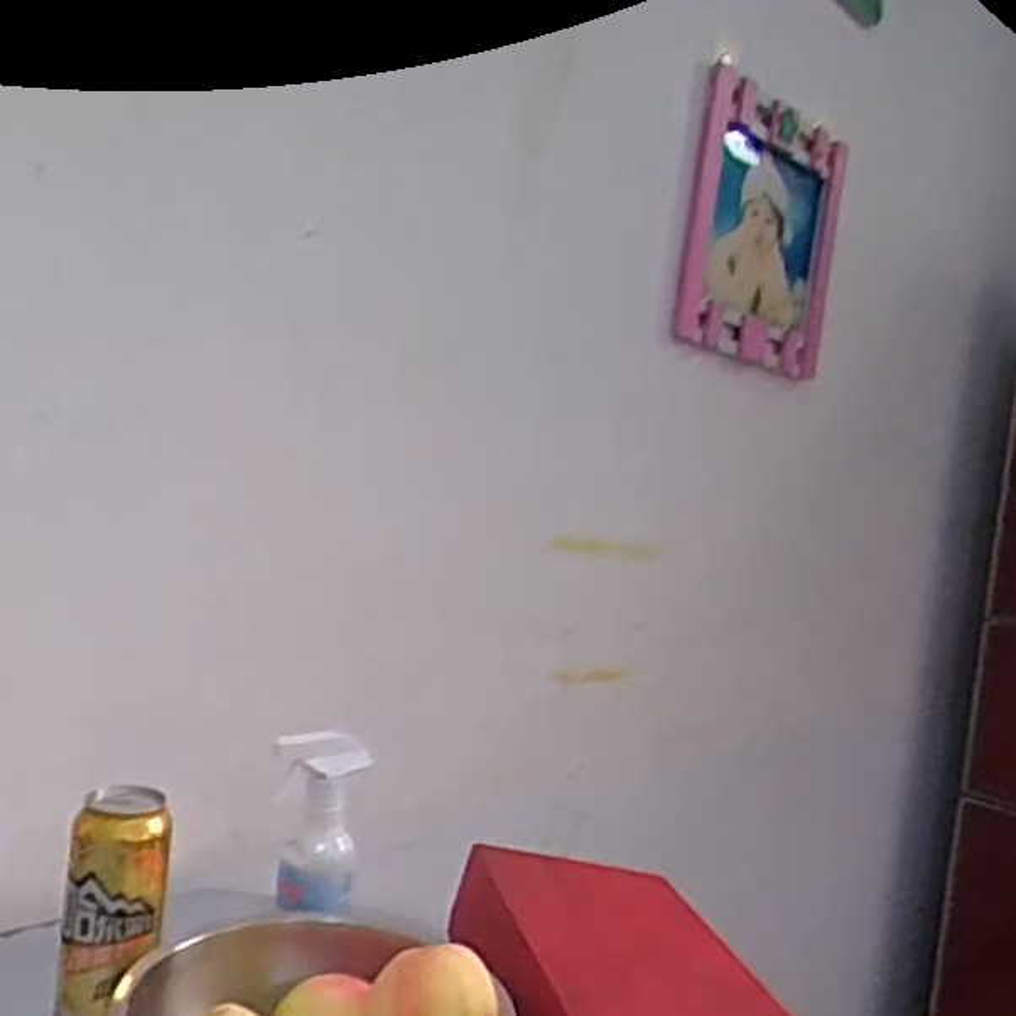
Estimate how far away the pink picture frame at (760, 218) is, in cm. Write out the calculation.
Edges: (724, 56), (807, 380)
Physical span ≈ 46.6 cm
Span in the image = √((807 − 724)² + (380 − 56)²) = 334 px
Focal length ≈ 1060 px
Depth = focal length × physical span / span in the image = 1060 × 46.6 / 334 = 147.9 cm
